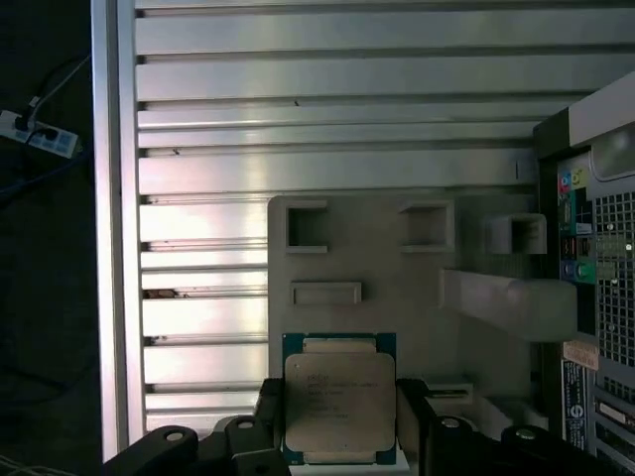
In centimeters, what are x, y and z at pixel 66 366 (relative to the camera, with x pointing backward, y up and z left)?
(-113.8, -35.9, 72.9)

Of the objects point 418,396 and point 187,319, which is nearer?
point 418,396

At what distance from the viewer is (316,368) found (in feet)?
0.499

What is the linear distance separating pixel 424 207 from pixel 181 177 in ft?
0.654

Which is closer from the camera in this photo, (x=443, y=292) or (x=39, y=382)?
(x=443, y=292)

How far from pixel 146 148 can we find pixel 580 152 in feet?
1.116

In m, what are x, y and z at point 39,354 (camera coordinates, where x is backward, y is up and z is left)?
(-1.139, -0.325, 0.811)

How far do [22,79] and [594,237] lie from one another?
4.751 ft

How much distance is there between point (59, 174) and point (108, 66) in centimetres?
99.0

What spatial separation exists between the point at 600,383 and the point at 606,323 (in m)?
0.050

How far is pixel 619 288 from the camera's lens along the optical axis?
0.253m

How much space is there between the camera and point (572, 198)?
0.296m

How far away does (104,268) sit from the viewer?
326 mm

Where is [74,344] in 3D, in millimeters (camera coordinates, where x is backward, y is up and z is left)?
(-1137, -295, 704)

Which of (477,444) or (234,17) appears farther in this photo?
(234,17)

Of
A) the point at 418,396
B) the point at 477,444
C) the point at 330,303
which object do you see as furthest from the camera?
the point at 330,303

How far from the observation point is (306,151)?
1.088 ft

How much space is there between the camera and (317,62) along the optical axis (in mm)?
331

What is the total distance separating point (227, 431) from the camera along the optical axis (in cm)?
11.0

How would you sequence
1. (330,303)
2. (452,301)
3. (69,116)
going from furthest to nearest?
1. (69,116)
2. (330,303)
3. (452,301)

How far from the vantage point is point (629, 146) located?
24.5 cm

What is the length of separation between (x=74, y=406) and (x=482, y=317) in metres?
1.280

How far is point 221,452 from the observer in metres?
0.104
